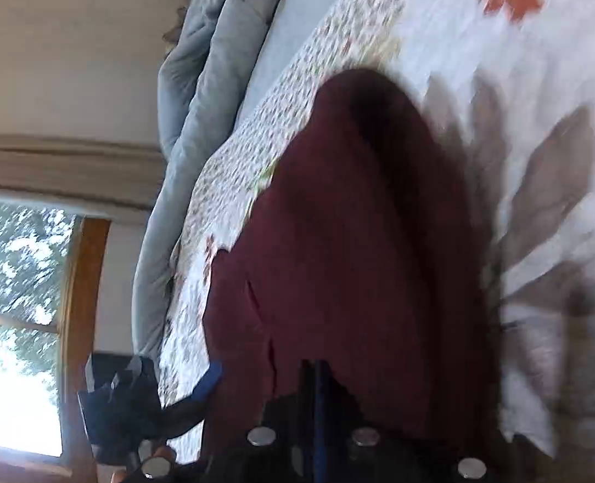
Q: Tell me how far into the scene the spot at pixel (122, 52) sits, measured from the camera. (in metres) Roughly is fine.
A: 1.73 m
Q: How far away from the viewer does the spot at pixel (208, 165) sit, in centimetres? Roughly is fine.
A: 79 cm
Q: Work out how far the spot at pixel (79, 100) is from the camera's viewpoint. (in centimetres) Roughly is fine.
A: 151 cm
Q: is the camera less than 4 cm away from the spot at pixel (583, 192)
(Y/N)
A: N
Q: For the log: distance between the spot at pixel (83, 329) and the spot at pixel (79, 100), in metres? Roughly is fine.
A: 1.26 m
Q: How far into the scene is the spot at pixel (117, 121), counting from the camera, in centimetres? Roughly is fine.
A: 161 cm
